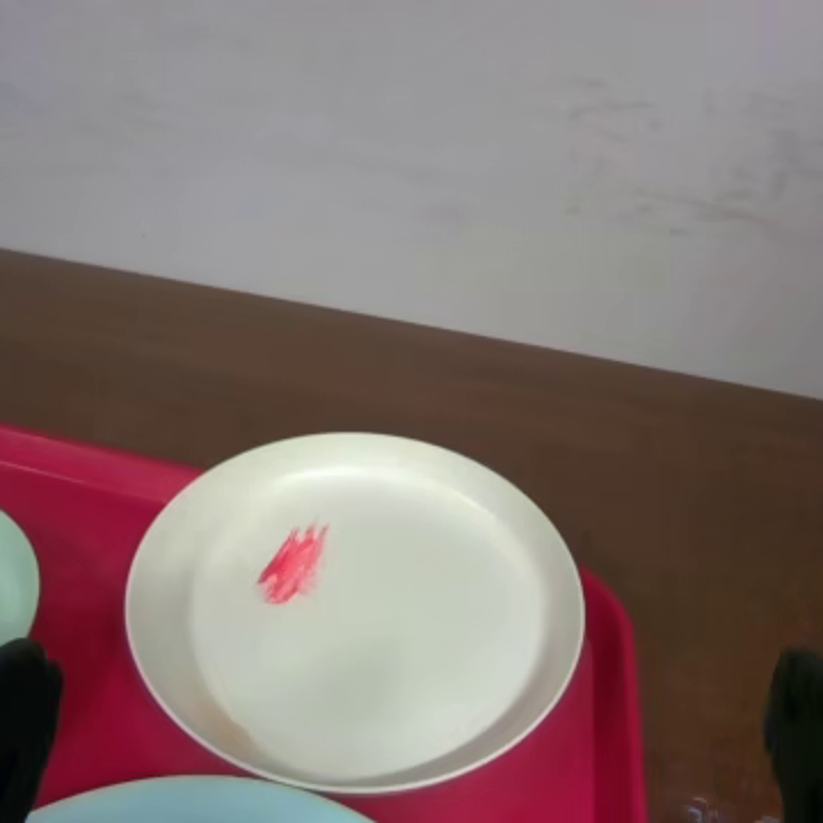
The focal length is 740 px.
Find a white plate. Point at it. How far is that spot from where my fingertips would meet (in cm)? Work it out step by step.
Where the fingertips would meet: at (405, 681), depth ≈ 9.5 cm
White plate: at (360, 686), depth ≈ 29.2 cm
Forward = object depth - fingertip depth = 29.2 - 9.5 = 19.7 cm
Right of the fingertips ≈ -1.8 cm
Down from the fingertips ≈ 7.5 cm
Distance = sqrt(forward^2 + right^2 + down^2) = sqrt(19.7^2 + (-1.8)^2 + 7.5^2) = 21.2 cm
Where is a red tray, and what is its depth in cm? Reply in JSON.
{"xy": [81, 492], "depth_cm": 38.2}
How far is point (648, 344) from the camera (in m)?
0.613
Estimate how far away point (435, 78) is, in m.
0.549
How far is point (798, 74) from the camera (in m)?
0.507
